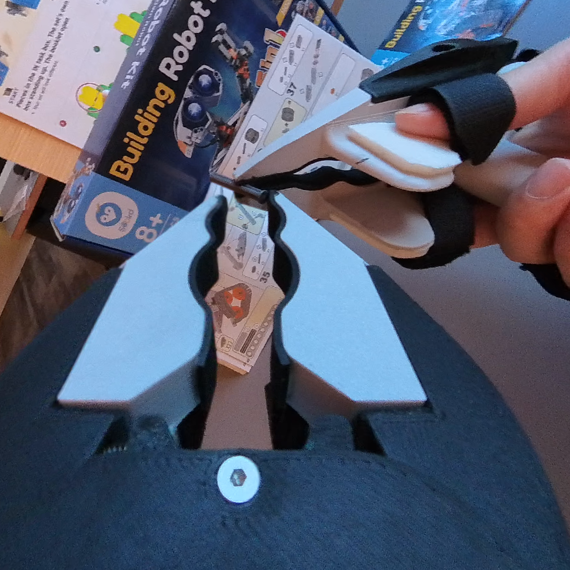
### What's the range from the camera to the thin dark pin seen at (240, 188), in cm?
Around 14.5 centimeters.

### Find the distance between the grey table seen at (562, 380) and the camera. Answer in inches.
I'd estimate 10.1 inches.

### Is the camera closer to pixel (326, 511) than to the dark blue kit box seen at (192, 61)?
yes

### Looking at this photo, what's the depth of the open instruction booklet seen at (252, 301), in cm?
Maybe 38.9 centimeters.

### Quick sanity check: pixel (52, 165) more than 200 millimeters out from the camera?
yes

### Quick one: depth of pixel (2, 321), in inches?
Looks like 152.8 inches.

